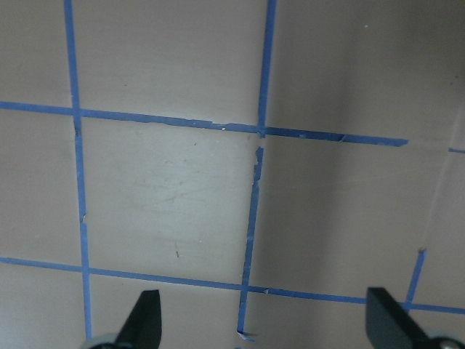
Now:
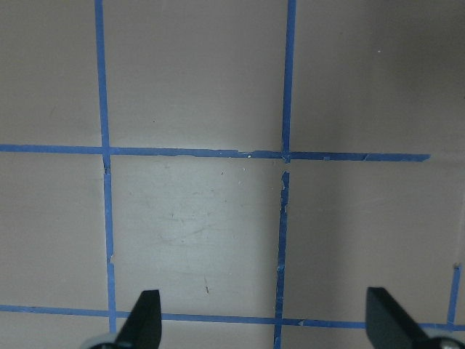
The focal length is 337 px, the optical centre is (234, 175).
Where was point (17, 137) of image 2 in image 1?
out of view
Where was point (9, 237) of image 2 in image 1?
out of view
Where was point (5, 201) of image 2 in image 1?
out of view
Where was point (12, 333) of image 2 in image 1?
out of view
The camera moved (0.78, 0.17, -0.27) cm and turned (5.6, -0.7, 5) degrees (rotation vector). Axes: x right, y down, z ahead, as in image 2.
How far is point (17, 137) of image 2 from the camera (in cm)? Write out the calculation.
In image 1: out of view, so can't triangulate
Depth by eye ≈ 50.5 cm
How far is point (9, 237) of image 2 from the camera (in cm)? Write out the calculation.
In image 1: out of view, so can't triangulate
Depth by eye ≈ 53.3 cm
